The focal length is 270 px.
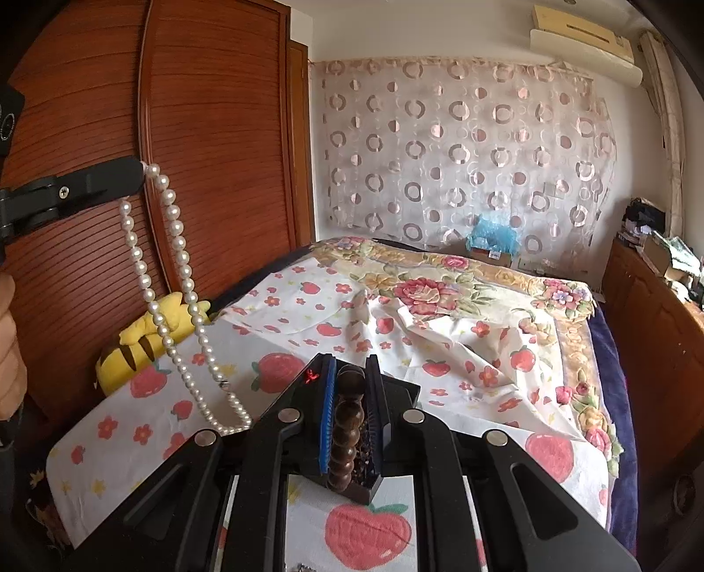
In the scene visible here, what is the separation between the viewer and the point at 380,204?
2060 millimetres

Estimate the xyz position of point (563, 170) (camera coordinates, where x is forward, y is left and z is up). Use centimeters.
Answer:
(124.6, -142.5, 84.1)

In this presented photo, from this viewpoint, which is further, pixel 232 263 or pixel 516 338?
pixel 232 263

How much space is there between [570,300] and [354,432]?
1263mm

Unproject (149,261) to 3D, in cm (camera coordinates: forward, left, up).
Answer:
(73.3, 68.9, 11.9)

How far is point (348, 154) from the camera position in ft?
6.424

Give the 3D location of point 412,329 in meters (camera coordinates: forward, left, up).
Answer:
(0.828, -0.190, -0.102)

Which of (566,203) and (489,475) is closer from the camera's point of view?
(489,475)

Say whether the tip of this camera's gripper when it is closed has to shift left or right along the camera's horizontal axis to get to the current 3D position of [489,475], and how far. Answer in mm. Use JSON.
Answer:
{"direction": "right", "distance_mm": 36}

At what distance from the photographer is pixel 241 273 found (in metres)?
1.118

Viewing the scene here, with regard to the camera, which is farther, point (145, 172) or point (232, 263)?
point (232, 263)

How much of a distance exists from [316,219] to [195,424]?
2.287 metres

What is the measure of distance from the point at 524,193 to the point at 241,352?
1.940 metres

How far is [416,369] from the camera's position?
2.335 ft

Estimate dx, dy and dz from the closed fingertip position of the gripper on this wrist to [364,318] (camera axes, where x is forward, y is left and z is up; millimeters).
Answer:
(763, -42, -36)

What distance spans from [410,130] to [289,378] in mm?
1914

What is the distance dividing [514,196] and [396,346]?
4.993 feet

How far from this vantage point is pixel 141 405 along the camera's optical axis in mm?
287

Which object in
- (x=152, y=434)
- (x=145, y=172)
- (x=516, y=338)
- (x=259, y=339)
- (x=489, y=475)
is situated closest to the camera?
(x=489, y=475)

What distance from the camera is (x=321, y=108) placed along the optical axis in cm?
183.4

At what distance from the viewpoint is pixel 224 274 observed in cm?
103.1

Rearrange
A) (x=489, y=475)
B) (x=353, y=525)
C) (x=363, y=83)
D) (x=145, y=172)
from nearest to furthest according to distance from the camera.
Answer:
(x=489, y=475)
(x=145, y=172)
(x=353, y=525)
(x=363, y=83)

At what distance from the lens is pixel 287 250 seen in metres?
1.369

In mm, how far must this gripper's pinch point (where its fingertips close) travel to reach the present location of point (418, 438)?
62

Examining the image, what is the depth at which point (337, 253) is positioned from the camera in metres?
1.320

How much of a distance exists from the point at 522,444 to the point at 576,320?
93.7cm

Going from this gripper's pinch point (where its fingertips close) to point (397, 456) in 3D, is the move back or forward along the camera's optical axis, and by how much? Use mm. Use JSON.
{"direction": "back", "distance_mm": 62}
